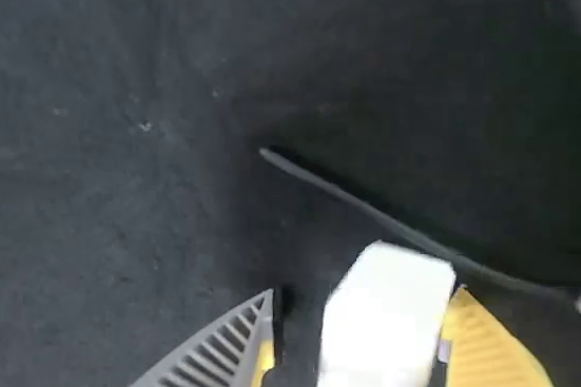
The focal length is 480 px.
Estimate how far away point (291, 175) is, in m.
0.109
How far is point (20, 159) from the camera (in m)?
0.109
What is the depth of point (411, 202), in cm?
11.0
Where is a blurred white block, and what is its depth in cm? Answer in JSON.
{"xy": [382, 353], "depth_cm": 9.4}
